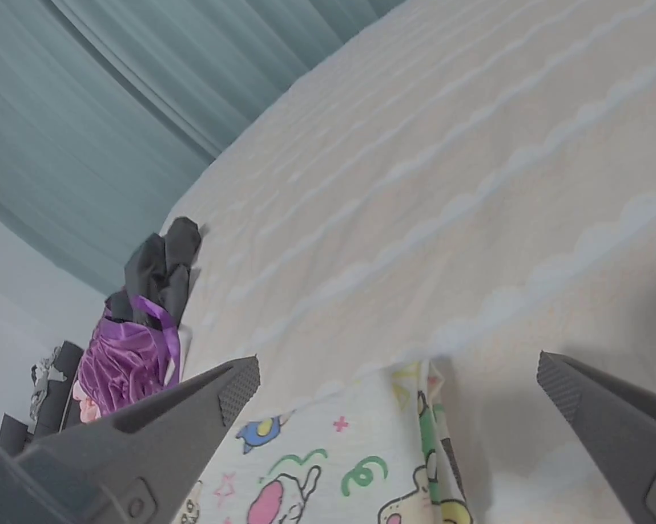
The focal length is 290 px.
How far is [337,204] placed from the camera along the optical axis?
0.933 feet

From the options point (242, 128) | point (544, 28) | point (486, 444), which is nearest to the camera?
point (486, 444)

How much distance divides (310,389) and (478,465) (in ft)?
0.38

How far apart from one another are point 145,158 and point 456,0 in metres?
1.60

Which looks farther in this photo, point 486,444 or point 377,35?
point 377,35

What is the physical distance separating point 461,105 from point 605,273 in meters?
0.20

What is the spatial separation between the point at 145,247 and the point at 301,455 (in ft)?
1.68

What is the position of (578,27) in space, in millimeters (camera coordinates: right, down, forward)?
(225, -215, 154)

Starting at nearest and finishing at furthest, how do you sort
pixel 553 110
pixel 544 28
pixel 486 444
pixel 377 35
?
pixel 486 444
pixel 553 110
pixel 544 28
pixel 377 35

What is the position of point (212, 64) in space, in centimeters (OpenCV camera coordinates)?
(-56.6, -85.9, 114.2)

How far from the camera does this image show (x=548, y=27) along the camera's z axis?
0.18m

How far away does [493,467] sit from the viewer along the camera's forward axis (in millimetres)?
96

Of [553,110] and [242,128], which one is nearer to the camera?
[553,110]

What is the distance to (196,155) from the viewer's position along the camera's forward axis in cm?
144.7

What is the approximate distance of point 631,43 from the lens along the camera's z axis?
0.355 feet

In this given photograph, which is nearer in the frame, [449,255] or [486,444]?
[486,444]

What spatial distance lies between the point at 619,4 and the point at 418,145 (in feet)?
0.86

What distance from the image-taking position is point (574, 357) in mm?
92

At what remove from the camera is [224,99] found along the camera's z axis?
1.26 metres

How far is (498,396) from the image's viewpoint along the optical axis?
0.11m

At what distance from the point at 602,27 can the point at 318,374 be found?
37.0 cm

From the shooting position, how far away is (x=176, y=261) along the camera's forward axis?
52.7 cm

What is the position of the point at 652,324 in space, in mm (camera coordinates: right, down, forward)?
(121, 31, 71)
